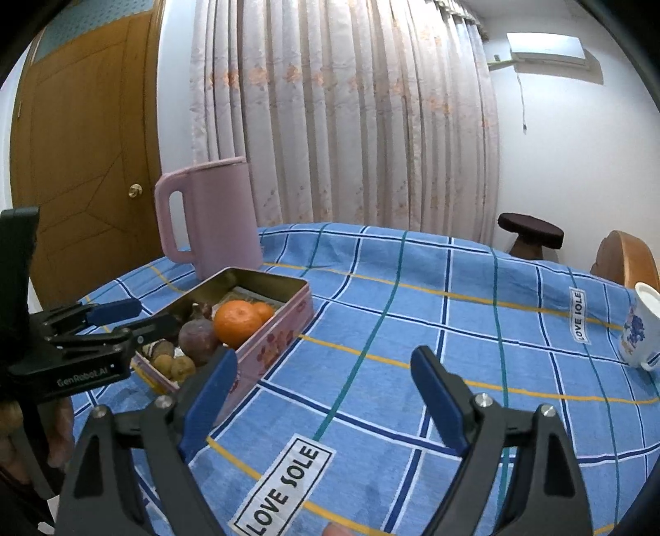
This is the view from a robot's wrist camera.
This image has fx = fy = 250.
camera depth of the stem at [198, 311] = 11.6 inches
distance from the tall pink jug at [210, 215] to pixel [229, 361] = 13.8 inches
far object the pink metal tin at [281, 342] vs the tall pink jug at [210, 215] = the tall pink jug
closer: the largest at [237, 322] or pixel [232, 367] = pixel [232, 367]
